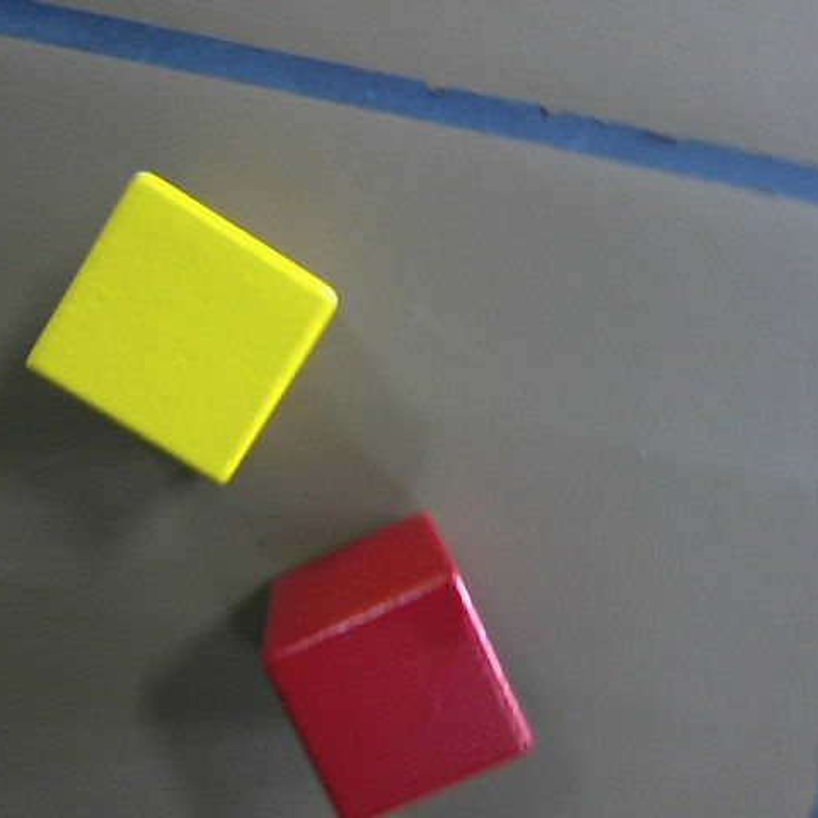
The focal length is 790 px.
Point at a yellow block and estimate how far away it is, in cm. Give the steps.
Pixel: (183, 331)
Edge pixels: (83, 266), (285, 389)
Span in the image = √((285 - 83)² + (389 - 266)²) = 237 px
True span ≈ 5.0 cm
Distance from the camera = focal length × true span / span in the image = 790 × 5.0 / 237 = 16.7 cm
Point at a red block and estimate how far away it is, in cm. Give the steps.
Pixel: (379, 656)
Edge pixels: (289, 715), (483, 627)
Span in the image = √((483 - 289)² + (715 - 627)²) = 213 px
True span ≈ 4.9 cm
Distance from the camera = focal length × true span / span in the image = 790 × 4.9 / 213 = 18.2 cm
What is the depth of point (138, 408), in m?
0.170
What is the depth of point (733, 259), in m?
0.220
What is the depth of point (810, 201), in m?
0.218
